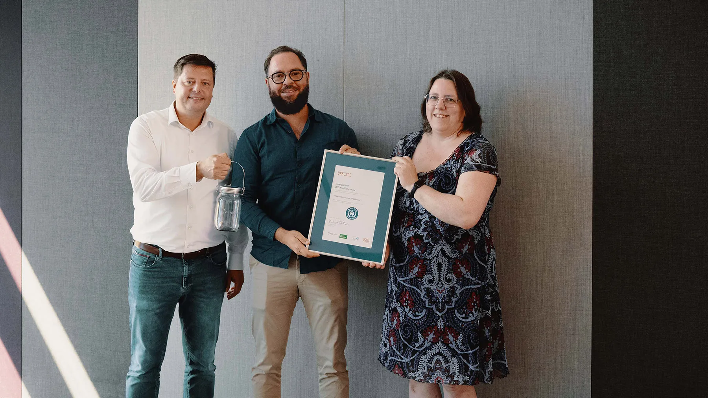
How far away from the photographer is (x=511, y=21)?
7.32ft

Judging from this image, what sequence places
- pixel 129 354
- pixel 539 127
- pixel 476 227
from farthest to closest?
pixel 129 354, pixel 539 127, pixel 476 227

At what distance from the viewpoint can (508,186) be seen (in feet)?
7.43

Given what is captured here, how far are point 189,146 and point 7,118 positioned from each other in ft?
5.48

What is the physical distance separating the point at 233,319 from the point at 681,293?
2.33m

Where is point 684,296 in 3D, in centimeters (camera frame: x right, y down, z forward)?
(159, 47, 214)

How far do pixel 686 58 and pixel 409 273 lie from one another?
1.69m

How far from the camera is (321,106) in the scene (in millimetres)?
2479

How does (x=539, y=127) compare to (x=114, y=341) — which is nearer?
(x=539, y=127)

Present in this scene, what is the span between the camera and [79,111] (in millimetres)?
2789

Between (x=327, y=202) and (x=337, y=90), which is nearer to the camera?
(x=327, y=202)

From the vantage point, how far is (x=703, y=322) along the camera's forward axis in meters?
2.13

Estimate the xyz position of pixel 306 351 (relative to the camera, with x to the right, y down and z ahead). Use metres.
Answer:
(-0.26, 0.86, 2.50)

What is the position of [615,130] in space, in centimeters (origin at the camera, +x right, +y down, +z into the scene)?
(127, -33, 217)

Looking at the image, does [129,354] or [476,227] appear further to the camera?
[129,354]

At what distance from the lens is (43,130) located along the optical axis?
9.30 ft

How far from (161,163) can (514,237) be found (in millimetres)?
1755

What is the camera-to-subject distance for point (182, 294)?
2059 mm

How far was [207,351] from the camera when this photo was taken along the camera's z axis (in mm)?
2154

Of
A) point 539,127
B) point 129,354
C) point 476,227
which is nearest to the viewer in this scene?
point 476,227

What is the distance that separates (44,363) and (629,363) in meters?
3.41

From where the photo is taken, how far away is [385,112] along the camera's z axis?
2.38 m

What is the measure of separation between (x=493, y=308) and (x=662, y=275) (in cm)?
94
